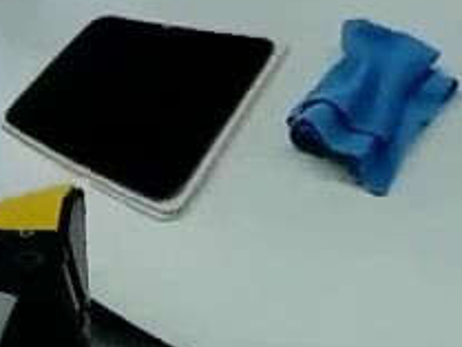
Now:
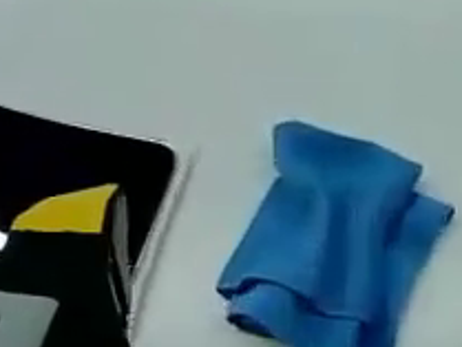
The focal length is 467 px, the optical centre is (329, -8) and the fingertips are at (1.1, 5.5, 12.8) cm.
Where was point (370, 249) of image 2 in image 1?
[392, 97]
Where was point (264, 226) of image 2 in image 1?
[326, 82]
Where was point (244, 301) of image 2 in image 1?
[302, 114]
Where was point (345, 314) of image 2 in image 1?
[367, 130]
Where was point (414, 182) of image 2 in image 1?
[432, 62]
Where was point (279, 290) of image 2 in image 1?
[327, 106]
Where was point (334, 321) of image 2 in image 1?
[359, 135]
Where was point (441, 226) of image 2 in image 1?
[446, 91]
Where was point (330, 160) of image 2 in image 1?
[376, 42]
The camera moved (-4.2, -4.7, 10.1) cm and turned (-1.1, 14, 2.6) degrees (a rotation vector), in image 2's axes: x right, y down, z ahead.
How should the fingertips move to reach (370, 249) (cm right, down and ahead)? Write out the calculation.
Match in image 1: (392, 97)
Lens distortion: too large to triangulate
Estimated depth ≈ 16.3 cm
Right of the camera ≈ 1.6 cm
Down from the camera ≈ 10.1 cm
From the fingertips = (right, down, depth) - fingertips = (1.6, 10.1, 16.3) - (1.1, 5.5, 12.8) = (0.5, 4.6, 3.5) cm
Would the fingertips close on that exact spot? no
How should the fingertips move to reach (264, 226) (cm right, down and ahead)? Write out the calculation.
Match in image 1: (326, 82)
Lens distortion: too large to triangulate
Estimated depth ≈ 17.2 cm
Right of the camera ≈ -2.7 cm
Down from the camera ≈ 9.6 cm
From the fingertips = (right, down, depth) - fingertips = (-2.7, 9.6, 17.2) - (1.1, 5.5, 12.8) = (-3.8, 4.1, 4.4) cm
Would the fingertips close on that exact spot? no
